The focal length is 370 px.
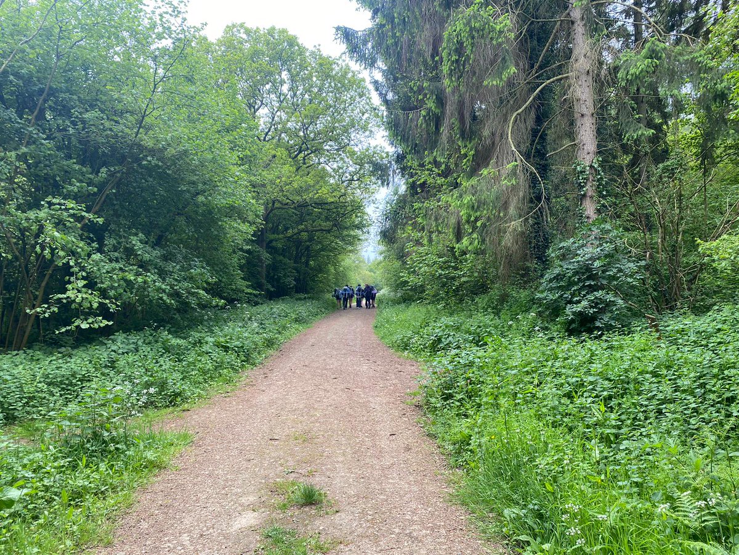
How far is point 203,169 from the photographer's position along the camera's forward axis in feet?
34.7

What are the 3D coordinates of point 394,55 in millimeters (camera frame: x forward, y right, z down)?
(12406, 836, -7439)

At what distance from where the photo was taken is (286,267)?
25.7m

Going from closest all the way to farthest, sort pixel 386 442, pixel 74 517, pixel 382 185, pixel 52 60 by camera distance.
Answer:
pixel 74 517 → pixel 386 442 → pixel 52 60 → pixel 382 185

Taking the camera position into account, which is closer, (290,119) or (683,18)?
(683,18)

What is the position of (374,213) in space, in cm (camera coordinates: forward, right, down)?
(2400, 34, -417)

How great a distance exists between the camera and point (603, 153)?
10.0m

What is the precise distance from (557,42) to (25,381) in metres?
13.9

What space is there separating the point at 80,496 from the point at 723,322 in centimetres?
798

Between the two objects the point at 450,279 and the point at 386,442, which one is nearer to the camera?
the point at 386,442

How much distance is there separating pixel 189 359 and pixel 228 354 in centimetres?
114

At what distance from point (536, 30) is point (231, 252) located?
11908mm

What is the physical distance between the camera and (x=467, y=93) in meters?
9.81

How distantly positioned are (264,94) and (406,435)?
2230 cm

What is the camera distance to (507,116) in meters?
9.96

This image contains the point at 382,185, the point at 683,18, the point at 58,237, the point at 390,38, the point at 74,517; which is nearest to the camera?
the point at 74,517

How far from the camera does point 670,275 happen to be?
7.46 m

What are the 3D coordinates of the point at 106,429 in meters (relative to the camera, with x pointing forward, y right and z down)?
(4.06, -2.89, 1.67)

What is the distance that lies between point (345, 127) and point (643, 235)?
60.4ft

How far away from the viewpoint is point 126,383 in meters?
5.38

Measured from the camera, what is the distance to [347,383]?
7.03 meters

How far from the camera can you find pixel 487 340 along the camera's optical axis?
20.1 feet

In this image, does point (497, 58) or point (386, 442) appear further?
point (497, 58)
